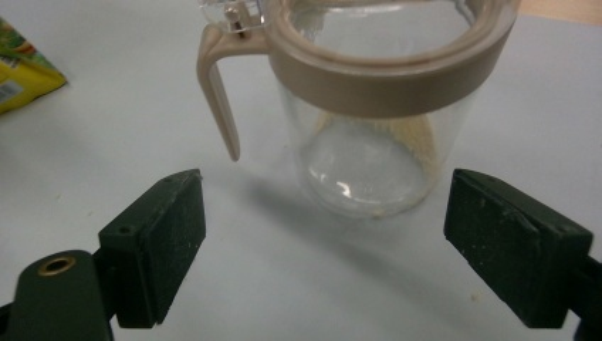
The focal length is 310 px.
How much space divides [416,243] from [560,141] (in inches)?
3.89

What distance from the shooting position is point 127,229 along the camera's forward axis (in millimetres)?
65

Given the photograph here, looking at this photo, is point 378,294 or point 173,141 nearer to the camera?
point 378,294

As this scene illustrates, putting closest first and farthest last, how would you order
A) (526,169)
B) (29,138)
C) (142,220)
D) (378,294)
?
(142,220) → (378,294) → (526,169) → (29,138)

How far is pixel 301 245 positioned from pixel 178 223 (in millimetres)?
84

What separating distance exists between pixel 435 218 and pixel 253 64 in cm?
16.7

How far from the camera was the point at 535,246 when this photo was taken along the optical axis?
65mm

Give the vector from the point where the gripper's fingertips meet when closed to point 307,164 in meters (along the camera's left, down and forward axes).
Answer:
(0.005, -0.010, 0.066)

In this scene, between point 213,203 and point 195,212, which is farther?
point 213,203

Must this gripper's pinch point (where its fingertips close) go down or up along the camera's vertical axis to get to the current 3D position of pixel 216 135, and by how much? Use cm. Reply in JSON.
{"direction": "up", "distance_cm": 2.9}

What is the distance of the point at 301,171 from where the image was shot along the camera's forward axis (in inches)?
6.95

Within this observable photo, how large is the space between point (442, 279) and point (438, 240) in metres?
0.018

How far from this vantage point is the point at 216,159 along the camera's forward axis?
189 millimetres

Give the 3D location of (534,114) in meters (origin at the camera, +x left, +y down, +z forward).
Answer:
(-0.134, -0.032, 0.175)

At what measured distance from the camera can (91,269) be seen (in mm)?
59

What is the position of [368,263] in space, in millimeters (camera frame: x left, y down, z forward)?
(-32, 43, 144)

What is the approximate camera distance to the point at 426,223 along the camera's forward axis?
15.0 centimetres

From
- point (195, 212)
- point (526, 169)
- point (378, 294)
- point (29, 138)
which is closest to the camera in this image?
point (195, 212)

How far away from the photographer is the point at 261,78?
0.224 m

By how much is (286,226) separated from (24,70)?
233 mm

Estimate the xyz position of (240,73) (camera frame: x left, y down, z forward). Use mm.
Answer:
(45, -73, 231)

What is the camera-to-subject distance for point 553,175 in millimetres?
154

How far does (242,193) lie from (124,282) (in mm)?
110

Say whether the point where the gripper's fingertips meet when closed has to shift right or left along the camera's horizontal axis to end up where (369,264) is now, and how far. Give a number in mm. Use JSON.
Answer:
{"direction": "right", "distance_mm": 23}

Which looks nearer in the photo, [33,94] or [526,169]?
[526,169]

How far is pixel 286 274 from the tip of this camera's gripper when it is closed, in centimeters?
5.7

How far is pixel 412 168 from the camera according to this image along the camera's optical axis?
0.167 metres
